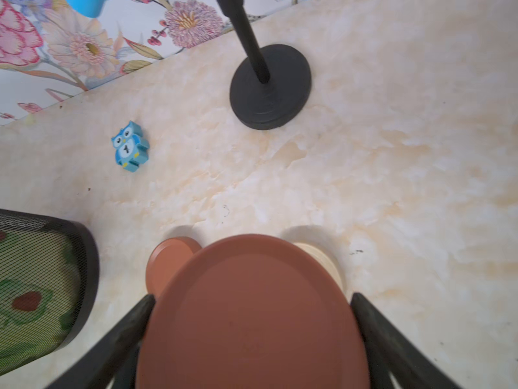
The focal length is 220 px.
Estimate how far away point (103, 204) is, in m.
0.363
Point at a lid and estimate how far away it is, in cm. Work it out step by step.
Location: (253, 323)
Opposite edges: (152, 312), (351, 312)
Size in the image = 351 - 152 = 199 px
Actual size ~ 7.4 cm
Depth = focal length * actual size / size in the image = 220 * 7.4 / 199 = 8.2 cm
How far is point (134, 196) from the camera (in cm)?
34.3
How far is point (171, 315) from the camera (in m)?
0.079
